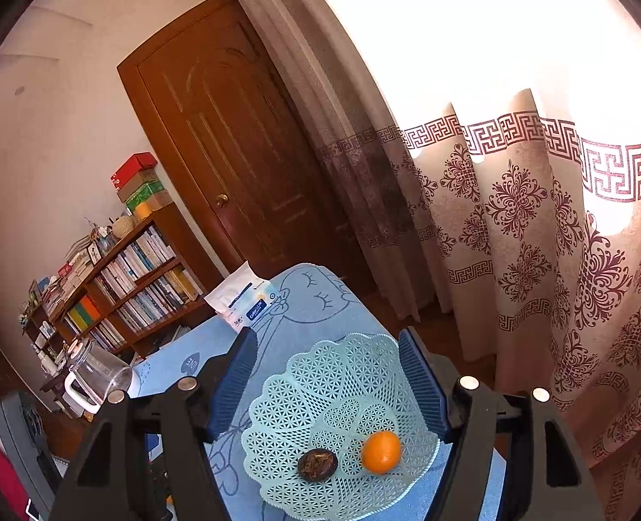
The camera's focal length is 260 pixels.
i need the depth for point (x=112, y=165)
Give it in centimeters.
113.3 centimeters.
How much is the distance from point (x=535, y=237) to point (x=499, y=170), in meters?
Somewhere around 0.170 meters.
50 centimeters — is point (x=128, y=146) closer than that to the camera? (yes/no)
no
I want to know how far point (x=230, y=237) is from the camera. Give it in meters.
The depth is 1.430 meters.
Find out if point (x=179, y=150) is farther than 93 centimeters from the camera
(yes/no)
yes
